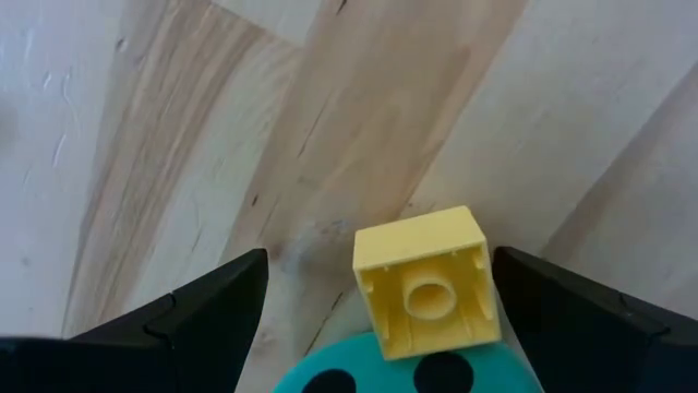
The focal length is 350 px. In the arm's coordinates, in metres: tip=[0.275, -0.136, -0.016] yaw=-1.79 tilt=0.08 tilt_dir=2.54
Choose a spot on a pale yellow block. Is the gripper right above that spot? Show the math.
Pale yellow block: pixel (428, 280)
Where the gripper would land: (384, 261)
Gap right in the picture ≈ 0.008 m
Gap up in the picture ≈ 0.012 m (measured parallel to the ground, though from here the point appears below the landing spot)
Picture right, in the arm's axes = (cos(yaw), sin(yaw)) = (cos(-1.79), sin(-1.79)) = (-0.217, -0.976)
Picture up, in the arm's axes = (-sin(yaw), cos(yaw)) = (0.976, -0.217)
Move = gap right · picture right + gap up · picture up = 0.008 · (-0.217, -0.976) + 0.012 · (0.976, -0.217) = (0.010, -0.010) m
Target = tip + move = (0.275, -0.136) + (0.010, -0.010) = (0.285, -0.146) m
Length of the move = √(0.010² + (-0.010)²) = 0.014 m
Lined up (within 0.02 m)? 0.014 < 0.02, so yes
